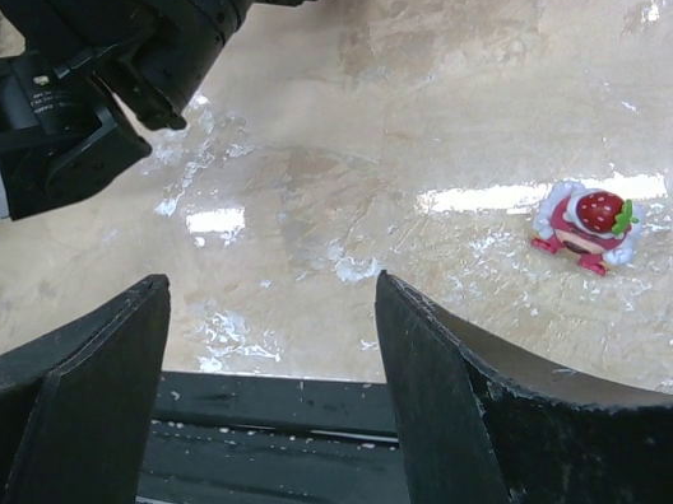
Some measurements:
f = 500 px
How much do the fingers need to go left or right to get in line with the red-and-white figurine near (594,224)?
right by 160 mm
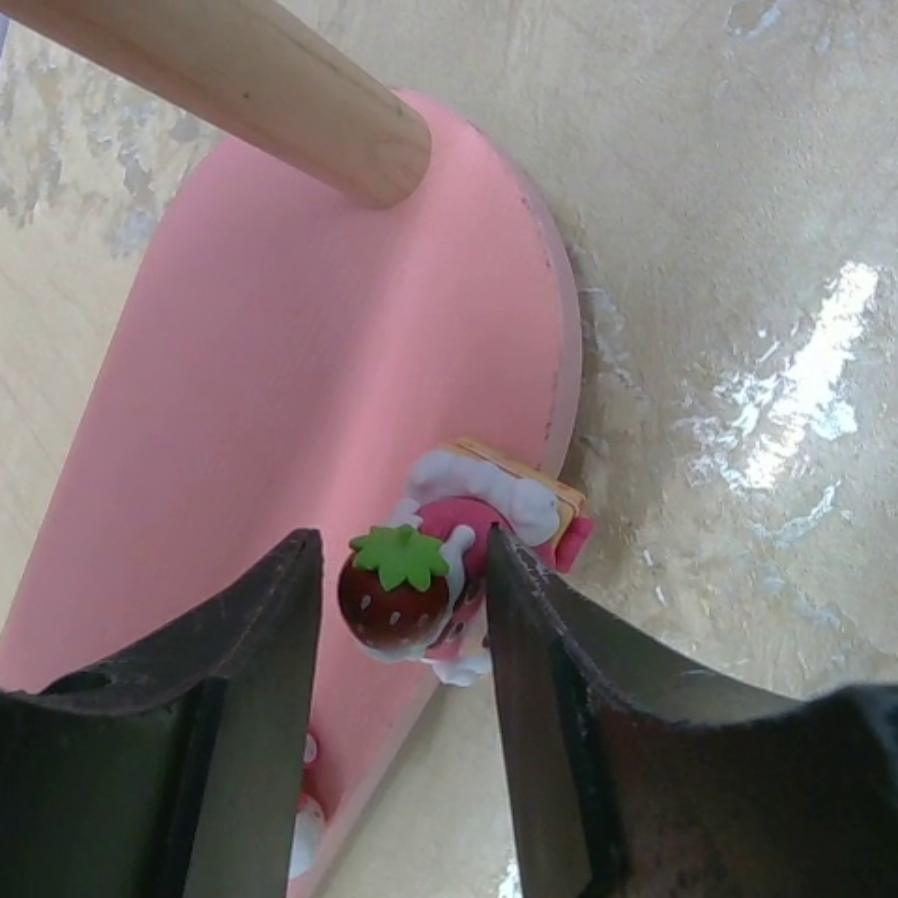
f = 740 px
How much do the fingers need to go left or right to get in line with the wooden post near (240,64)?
left by 34 mm
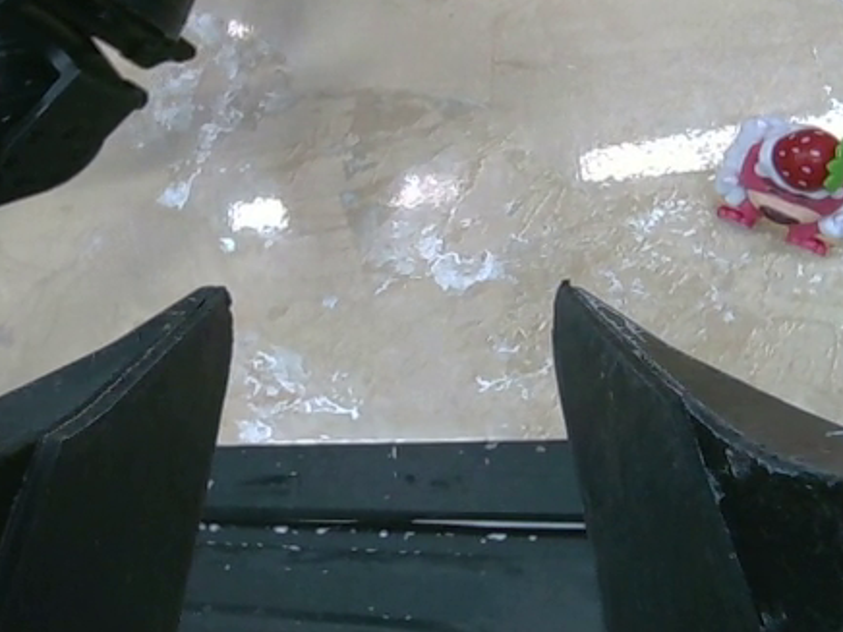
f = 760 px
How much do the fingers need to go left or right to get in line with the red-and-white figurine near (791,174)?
right by 133 mm
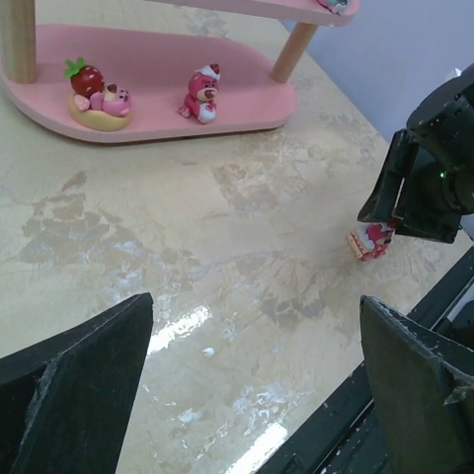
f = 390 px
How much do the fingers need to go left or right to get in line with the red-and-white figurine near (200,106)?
left by 79 mm
